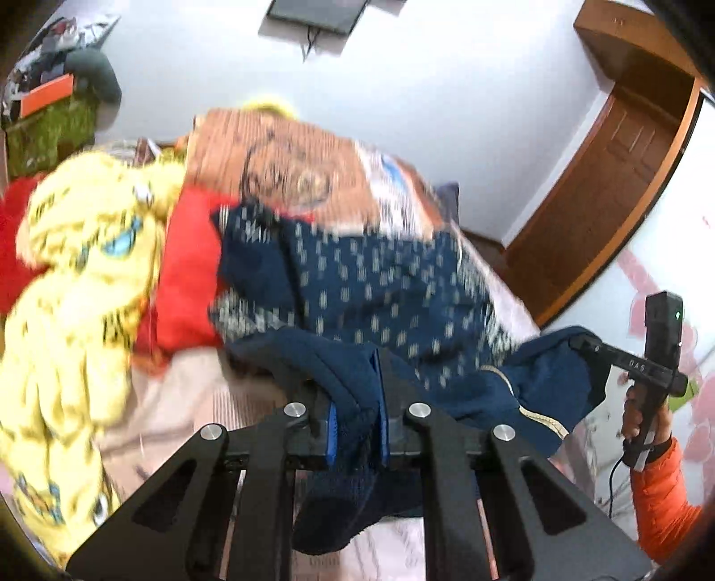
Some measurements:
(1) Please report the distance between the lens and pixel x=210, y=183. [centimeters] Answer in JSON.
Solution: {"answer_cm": 40}
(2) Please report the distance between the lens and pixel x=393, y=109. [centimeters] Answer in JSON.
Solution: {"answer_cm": 123}
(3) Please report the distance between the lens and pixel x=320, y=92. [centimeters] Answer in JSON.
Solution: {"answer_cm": 109}
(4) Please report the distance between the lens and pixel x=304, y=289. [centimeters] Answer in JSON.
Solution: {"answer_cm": 31}
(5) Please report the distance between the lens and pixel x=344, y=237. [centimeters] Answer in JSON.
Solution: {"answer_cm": 40}
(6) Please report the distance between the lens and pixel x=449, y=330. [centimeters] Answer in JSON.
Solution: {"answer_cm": 32}
